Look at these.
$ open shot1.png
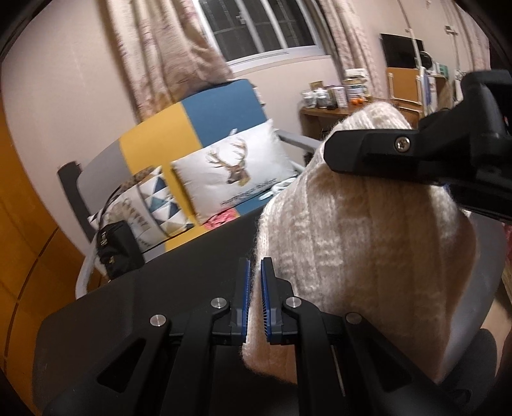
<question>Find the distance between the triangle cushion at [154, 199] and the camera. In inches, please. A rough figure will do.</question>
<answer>31 in</answer>
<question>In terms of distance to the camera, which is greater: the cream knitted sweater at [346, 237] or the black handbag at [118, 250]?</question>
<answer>the black handbag</answer>
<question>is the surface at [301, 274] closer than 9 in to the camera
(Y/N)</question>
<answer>Y</answer>
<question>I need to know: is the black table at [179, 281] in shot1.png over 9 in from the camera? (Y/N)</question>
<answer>Y</answer>
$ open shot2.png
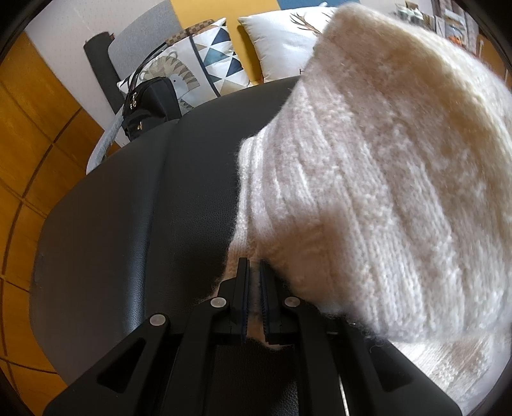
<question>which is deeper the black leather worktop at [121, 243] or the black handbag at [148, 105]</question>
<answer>the black handbag</answer>
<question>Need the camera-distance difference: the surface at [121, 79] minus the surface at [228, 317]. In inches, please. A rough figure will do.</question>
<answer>21 in</answer>
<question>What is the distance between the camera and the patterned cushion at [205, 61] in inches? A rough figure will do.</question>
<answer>20 in</answer>
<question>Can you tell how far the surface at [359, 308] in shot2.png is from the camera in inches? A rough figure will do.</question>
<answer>3 in</answer>
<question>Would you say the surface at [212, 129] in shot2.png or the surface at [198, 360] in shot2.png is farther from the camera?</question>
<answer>the surface at [212, 129] in shot2.png</answer>
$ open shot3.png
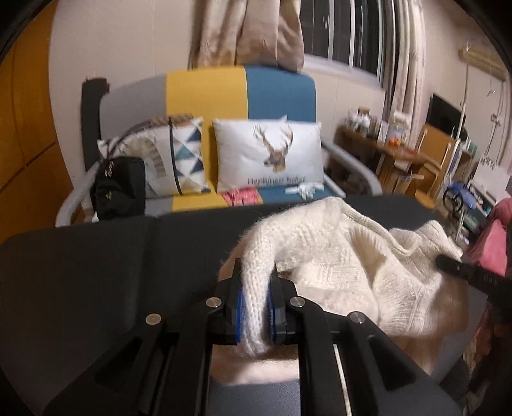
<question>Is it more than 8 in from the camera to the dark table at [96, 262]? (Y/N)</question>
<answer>Y</answer>
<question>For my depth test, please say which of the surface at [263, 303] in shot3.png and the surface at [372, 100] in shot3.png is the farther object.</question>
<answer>the surface at [372, 100] in shot3.png</answer>
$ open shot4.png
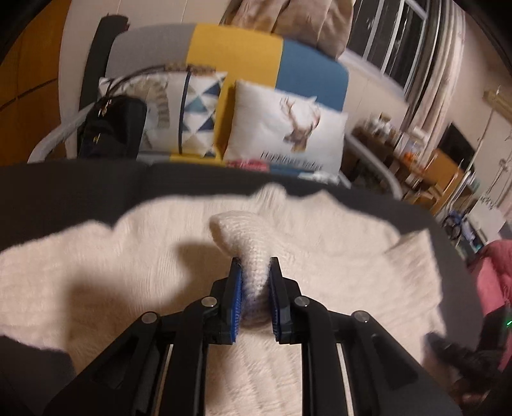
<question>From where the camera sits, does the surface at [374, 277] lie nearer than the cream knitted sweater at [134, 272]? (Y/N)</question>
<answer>N</answer>
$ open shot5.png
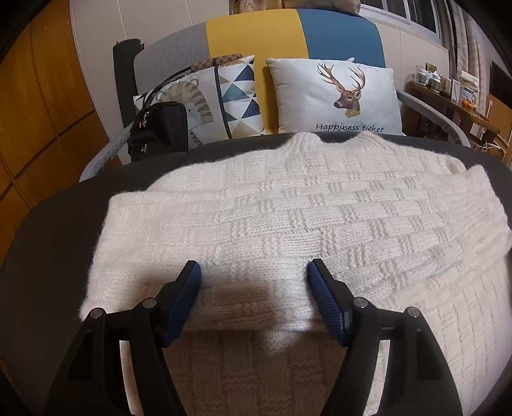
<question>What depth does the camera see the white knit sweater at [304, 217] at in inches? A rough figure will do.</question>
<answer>5 in</answer>
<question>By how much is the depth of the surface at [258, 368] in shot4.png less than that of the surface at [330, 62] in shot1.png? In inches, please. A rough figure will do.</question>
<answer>40 in</answer>
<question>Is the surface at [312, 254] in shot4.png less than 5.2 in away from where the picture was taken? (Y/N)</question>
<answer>N</answer>
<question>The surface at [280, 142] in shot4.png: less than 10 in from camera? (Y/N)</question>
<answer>N</answer>
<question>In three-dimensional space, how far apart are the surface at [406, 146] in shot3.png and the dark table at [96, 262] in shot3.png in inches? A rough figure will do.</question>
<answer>72 in</answer>
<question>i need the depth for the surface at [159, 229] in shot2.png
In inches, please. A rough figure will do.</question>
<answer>8 in</answer>
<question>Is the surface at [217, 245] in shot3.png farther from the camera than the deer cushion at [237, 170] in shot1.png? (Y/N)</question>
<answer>N</answer>
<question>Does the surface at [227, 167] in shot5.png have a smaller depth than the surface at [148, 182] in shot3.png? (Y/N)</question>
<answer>Y</answer>
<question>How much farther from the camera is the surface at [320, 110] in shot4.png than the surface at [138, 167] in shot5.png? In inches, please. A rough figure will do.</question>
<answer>16 in</answer>
